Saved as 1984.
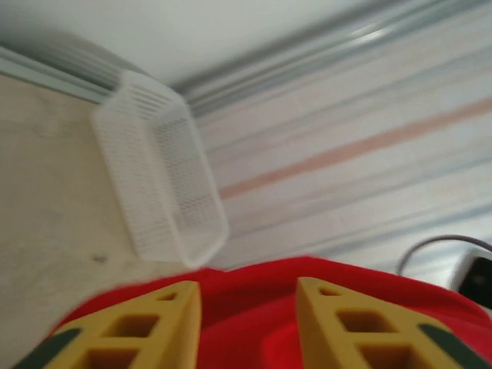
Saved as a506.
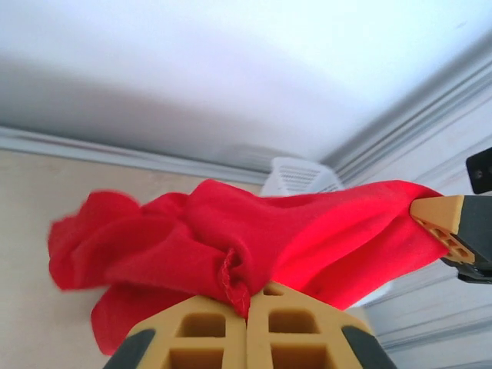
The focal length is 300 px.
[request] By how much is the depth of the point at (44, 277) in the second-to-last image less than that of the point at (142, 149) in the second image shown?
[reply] 0.324 m
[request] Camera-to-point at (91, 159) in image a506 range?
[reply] approx. 0.525 m
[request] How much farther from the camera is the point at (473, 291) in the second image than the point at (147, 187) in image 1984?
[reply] 0.177 m
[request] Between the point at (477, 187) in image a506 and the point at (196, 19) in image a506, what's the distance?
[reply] approx. 0.430 m
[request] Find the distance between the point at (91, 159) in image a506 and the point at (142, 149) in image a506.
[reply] approx. 0.157 m
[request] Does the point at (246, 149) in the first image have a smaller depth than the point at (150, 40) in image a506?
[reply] no
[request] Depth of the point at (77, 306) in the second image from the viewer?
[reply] approx. 0.385 m
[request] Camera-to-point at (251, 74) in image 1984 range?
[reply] approx. 0.758 m
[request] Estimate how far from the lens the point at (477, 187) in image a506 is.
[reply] approx. 0.302 m
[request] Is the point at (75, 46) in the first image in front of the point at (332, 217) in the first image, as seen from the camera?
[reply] yes
